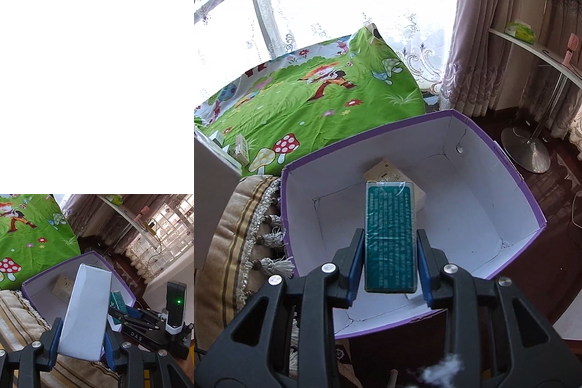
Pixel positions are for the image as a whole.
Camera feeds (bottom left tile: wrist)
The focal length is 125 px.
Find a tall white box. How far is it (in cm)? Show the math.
Pixel: (86, 310)
Edge pixels: (67, 308), (107, 316)
Size in the image = √((107 - 67)² + (316 - 308)²) = 41 px
Real size ≈ 3.4 cm
Depth = focal length · real size / size in the image = 125 · 3.4 / 41 = 10.4 cm
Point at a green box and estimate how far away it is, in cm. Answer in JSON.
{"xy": [117, 300], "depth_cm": 24.9}
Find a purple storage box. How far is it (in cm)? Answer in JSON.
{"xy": [42, 282], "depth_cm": 33.5}
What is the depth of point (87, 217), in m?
1.098
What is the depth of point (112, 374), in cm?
14.5
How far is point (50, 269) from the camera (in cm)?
30.9
